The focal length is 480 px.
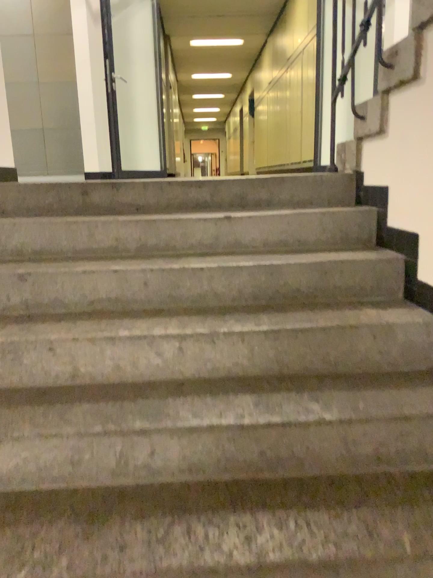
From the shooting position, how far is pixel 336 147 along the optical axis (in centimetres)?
241

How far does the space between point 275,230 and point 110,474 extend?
116 centimetres

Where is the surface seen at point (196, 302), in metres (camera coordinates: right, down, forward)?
(-0.07, 0.08, 1.81)

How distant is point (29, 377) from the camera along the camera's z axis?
5.08ft

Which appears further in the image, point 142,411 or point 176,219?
point 176,219

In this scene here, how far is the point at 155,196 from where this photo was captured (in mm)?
2182

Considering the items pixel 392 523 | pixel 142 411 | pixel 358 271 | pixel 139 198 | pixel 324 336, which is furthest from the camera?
pixel 139 198

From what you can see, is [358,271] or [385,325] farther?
[358,271]

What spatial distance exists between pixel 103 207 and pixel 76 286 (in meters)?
0.54

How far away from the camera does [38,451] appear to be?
128cm

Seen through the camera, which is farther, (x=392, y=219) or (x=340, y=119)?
(x=340, y=119)

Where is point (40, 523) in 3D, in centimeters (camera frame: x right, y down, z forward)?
(-42, 57, 113)

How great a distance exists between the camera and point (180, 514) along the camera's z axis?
1.14m

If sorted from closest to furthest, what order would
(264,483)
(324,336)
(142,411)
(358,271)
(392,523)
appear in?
(392,523), (264,483), (142,411), (324,336), (358,271)

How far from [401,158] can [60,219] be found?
1423mm

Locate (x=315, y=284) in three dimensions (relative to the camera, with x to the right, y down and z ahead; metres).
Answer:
(0.38, 0.01, 1.83)

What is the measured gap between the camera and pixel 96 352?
152 cm

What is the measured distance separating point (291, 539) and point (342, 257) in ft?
3.36

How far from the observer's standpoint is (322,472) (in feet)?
4.26

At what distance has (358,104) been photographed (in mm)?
2053

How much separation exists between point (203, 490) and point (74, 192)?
1653mm

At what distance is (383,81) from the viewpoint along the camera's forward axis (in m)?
1.80

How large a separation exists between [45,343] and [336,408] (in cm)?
91
